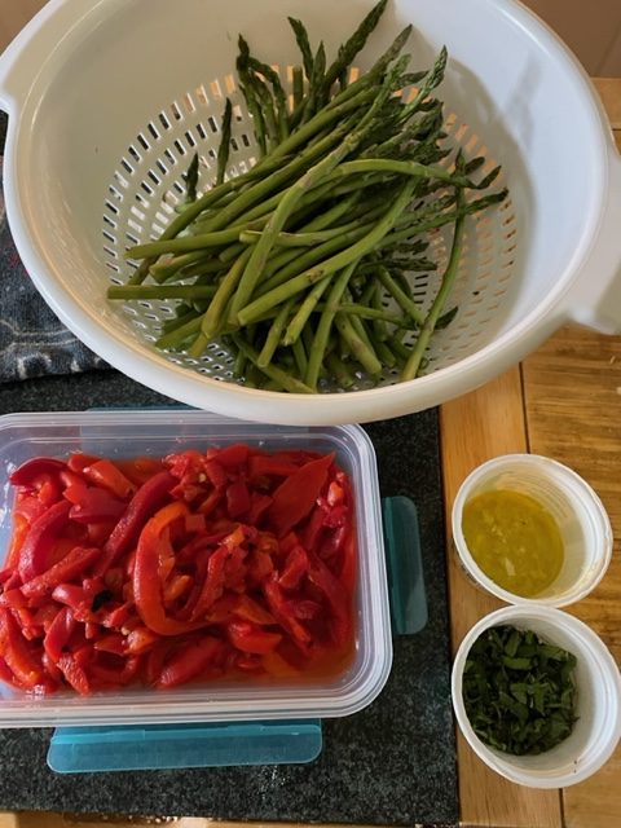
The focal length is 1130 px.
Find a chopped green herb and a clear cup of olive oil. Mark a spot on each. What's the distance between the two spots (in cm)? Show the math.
Chopped green herb: pixel (519, 691), depth ≈ 50.8 cm
Clear cup of olive oil: pixel (531, 531), depth ≈ 53.8 cm
Gap in the image plane ≈ 7.0 cm
Depth gap = 53.8 − 50.8 = 3.0 cm
Total distance = √(gap in the image plane² + depth gap²) = √(7.0² + 3.0²) = 7.6 cm
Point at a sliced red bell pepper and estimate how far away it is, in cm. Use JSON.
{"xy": [152, 575], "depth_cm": 51.1}
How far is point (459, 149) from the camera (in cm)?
55.5
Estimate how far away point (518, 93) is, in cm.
51.6
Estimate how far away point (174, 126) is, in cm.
55.5
